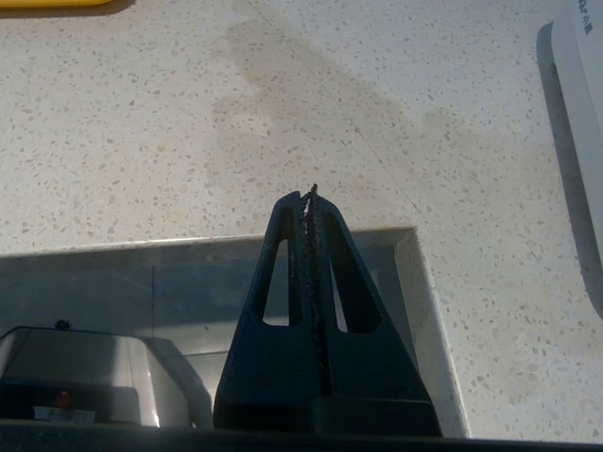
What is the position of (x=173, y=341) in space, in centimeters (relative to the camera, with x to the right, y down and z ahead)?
(-31.8, 28.5, 97.6)

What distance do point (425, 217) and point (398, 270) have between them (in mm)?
38

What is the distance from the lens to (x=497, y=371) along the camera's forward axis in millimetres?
220

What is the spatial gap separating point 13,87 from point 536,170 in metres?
0.335

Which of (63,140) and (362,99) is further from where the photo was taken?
(362,99)

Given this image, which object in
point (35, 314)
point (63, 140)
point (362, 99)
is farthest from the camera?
point (35, 314)

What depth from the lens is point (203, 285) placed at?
40.82 inches

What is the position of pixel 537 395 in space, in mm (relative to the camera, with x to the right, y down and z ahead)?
(121, 87, 218)

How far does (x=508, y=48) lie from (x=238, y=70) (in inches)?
7.78

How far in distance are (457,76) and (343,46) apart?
0.081 metres

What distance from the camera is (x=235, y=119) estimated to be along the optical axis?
0.829 feet

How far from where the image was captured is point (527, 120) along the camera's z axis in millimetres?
284

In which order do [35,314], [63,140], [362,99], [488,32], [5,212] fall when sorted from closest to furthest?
[5,212]
[63,140]
[362,99]
[488,32]
[35,314]

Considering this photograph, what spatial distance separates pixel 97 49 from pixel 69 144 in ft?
0.241

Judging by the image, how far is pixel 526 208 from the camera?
0.849 ft

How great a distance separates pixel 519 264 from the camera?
24.4 centimetres

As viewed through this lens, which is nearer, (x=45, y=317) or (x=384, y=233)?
(x=384, y=233)

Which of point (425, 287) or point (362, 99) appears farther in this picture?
point (362, 99)

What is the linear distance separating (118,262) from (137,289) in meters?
0.853

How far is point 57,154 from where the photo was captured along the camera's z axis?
0.743 feet

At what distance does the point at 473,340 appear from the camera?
0.733ft

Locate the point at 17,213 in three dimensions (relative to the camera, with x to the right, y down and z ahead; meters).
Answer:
(-0.158, -0.007, 0.211)

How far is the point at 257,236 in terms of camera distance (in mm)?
227
